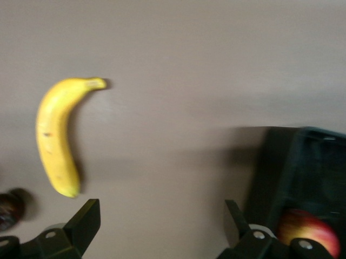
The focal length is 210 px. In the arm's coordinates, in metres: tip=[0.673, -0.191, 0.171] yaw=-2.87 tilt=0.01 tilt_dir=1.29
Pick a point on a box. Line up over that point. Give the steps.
Box: pixel (303, 173)
Spot straight below the gripper: (169, 159)
Offset right in the image: about 0.218 m
Offset up in the image: about -0.026 m
Image right, in the arm's axes = (cos(yaw), sin(yaw)) = (cos(-2.87), sin(-2.87)) = (-0.963, -0.268)
Image up, in the arm's axes = (-sin(yaw), cos(yaw)) = (0.268, -0.963)
Move = offset right * image right + offset up * image up = 0.218 * (-0.963, -0.268) + (-0.026) * (0.268, -0.963) = (-0.217, -0.033) m
New position = tip + move = (0.673, -0.191) + (-0.217, -0.033) = (0.456, -0.224) m
Distance to move = sqrt((-0.217)^2 + (-0.033)^2) = 0.219 m
Lined up to begin with (within 0.02 m)? 0.219 >= 0.02, so no
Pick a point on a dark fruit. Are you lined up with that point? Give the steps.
Dark fruit: pixel (10, 207)
Spot straight below the gripper: (169, 159)
Offset right in the image: about -0.239 m
Offset up in the image: about -0.059 m
Image right, in the arm's axes = (cos(yaw), sin(yaw)) = (cos(-2.87), sin(-2.87)) = (-0.963, -0.268)
Image up, in the arm's axes = (-sin(yaw), cos(yaw)) = (0.268, -0.963)
Move = offset right * image right + offset up * image up = -0.239 * (-0.963, -0.268) + (-0.059) * (0.268, -0.963) = (0.214, 0.121) m
New position = tip + move = (0.673, -0.191) + (0.214, 0.121) = (0.887, -0.070) m
Distance to move = sqrt(0.214^2 + 0.121^2) = 0.246 m
Lined up (within 0.02 m)? 0.246 >= 0.02, so no
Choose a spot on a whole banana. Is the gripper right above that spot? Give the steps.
Whole banana: pixel (57, 135)
Spot straight below the gripper: (169, 159)
Offset right in the image: about -0.160 m
Offset up in the image: about 0.048 m
Image right, in the arm's axes = (cos(yaw), sin(yaw)) = (cos(-2.87), sin(-2.87)) = (-0.963, -0.268)
Image up, in the arm's axes = (-sin(yaw), cos(yaw)) = (0.268, -0.963)
Move = offset right * image right + offset up * image up = -0.160 * (-0.963, -0.268) + 0.048 * (0.268, -0.963) = (0.167, -0.003) m
New position = tip + move = (0.673, -0.191) + (0.167, -0.003) = (0.840, -0.194) m
Distance to move = sqrt(0.167^2 + (-0.003)^2) = 0.167 m
Lined up (within 0.02 m)? 0.167 >= 0.02, so no
